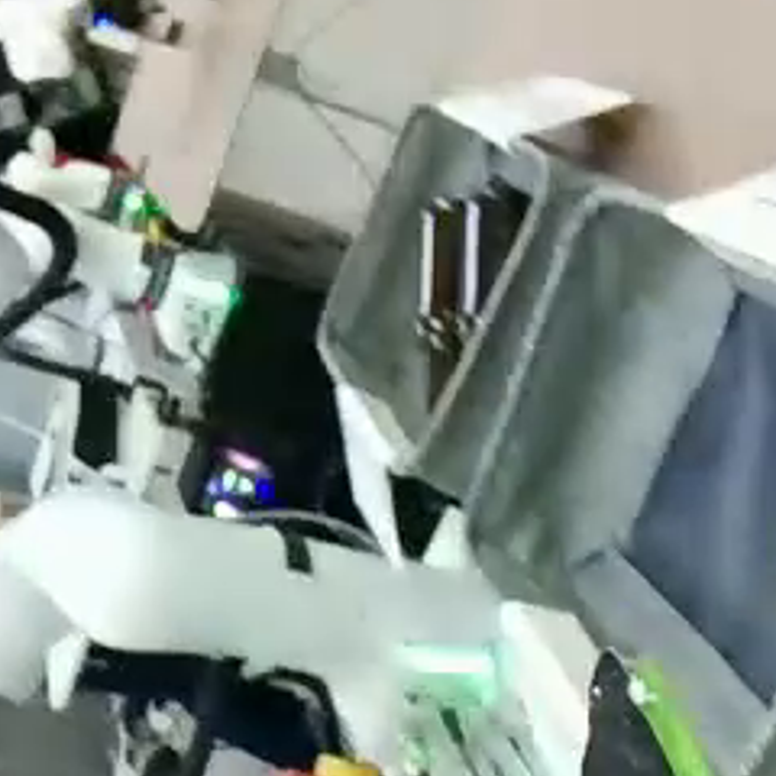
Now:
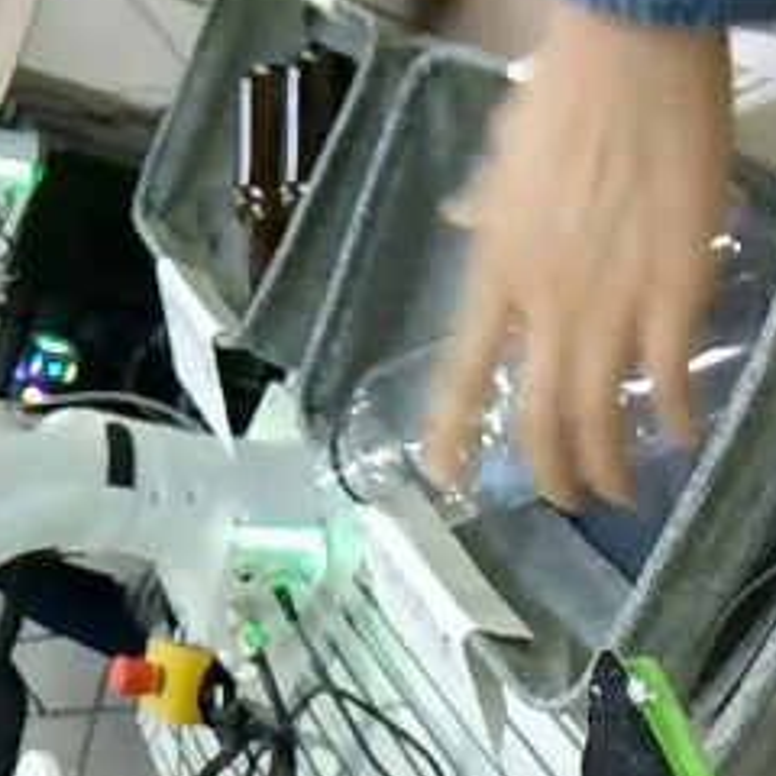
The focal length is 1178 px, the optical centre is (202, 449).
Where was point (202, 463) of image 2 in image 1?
[375, 583]
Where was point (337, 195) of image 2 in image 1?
[508, 329]
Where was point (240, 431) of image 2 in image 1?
[415, 555]
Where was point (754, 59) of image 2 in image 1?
out of view
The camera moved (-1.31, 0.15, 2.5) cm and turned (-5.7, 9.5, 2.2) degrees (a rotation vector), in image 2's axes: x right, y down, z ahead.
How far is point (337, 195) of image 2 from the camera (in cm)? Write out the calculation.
Match in image 1: (508, 329)
Lens distortion: too large to triangulate
Depth by eye ≈ 63.5 cm
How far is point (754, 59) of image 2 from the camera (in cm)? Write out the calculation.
Match in image 1: out of view, so can't triangulate
Depth by eye ≈ 41.0 cm
